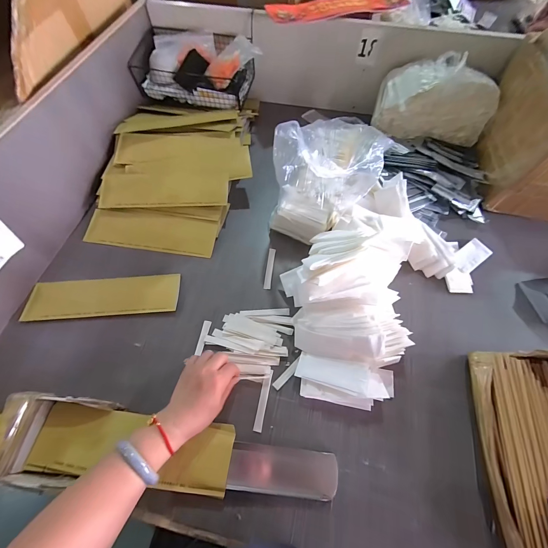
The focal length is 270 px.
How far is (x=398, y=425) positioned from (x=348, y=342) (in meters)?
0.153

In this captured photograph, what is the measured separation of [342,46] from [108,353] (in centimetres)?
84.8

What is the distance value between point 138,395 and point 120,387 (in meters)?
0.043

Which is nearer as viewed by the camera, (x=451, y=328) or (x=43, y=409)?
(x=43, y=409)

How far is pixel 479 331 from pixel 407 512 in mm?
308

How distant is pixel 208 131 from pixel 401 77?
469 mm

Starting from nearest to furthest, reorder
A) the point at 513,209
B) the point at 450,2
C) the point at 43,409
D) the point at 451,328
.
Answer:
the point at 43,409 → the point at 451,328 → the point at 513,209 → the point at 450,2

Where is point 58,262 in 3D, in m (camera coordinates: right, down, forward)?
(-0.442, -0.023, 0.549)

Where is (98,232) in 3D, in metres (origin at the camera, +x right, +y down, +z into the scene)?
(-0.373, -0.088, 0.570)

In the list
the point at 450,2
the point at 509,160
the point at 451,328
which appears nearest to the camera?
the point at 451,328

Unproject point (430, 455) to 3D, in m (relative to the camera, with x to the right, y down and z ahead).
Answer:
(0.229, 0.267, 0.393)

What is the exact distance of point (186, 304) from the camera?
19.79 inches

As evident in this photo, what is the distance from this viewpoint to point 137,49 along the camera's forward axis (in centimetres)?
63.9

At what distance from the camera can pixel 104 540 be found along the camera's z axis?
10.55 inches

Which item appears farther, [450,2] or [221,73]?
[450,2]

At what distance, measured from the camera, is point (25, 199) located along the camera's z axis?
1.533ft

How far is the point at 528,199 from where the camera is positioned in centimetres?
55.8

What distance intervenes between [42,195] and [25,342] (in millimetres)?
266

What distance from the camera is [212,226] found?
56.3 cm

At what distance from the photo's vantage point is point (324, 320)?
413 mm

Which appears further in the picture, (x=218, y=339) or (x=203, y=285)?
(x=203, y=285)

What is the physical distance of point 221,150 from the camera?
58.5cm

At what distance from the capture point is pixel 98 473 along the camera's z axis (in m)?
0.297
